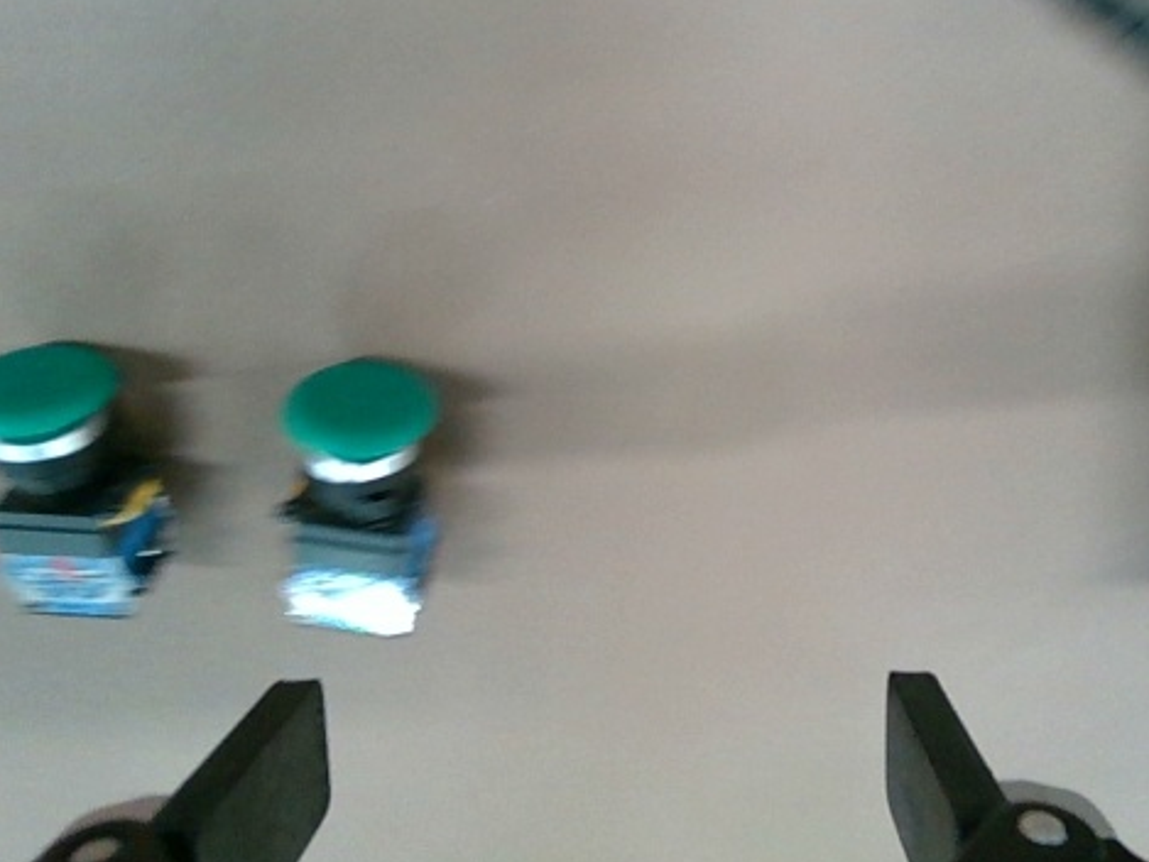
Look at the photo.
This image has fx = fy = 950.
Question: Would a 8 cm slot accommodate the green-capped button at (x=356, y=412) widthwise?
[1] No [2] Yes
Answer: [2] Yes

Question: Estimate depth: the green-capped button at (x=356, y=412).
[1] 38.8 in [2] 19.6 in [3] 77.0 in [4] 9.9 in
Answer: [4] 9.9 in

